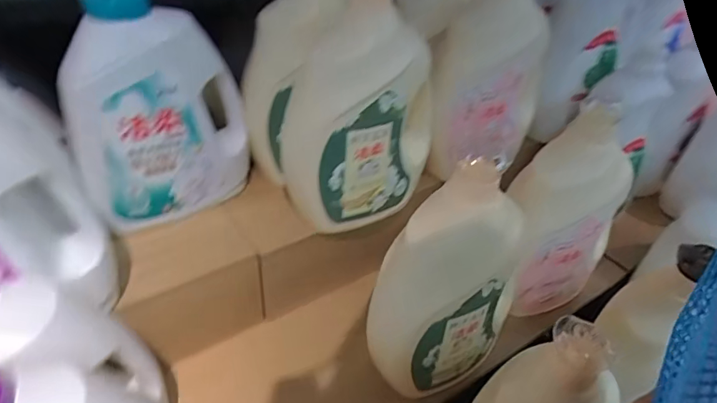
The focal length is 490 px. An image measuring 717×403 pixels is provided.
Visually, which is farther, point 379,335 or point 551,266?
point 551,266

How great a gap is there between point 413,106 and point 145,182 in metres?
0.369

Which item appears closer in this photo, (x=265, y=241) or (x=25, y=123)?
(x=25, y=123)

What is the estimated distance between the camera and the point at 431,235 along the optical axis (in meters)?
0.541

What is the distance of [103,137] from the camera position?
0.569 metres

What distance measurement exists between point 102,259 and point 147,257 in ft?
0.279

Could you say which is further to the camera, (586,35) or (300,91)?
(586,35)

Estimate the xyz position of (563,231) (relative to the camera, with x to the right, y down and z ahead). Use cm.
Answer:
(28.9, 4.2, 68.8)

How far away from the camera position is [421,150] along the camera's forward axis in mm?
733

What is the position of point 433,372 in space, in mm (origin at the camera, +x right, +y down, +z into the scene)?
(97, 223, 635)

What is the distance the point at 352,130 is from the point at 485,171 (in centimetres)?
17.6

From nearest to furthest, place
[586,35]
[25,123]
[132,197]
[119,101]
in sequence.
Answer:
1. [25,123]
2. [119,101]
3. [132,197]
4. [586,35]

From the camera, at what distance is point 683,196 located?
3.526ft

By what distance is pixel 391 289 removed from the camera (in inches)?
21.56

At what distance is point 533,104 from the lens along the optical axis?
2.784ft

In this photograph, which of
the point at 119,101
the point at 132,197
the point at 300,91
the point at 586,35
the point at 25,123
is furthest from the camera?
the point at 586,35

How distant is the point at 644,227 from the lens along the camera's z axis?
1.077 m

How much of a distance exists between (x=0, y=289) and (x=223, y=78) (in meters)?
0.339

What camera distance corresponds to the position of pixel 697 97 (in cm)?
100.1

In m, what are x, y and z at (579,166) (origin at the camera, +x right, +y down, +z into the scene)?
(0.304, -0.048, 0.669)

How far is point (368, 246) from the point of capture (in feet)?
2.647

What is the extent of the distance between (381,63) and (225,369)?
50.3 cm

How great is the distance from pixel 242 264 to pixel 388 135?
0.861ft
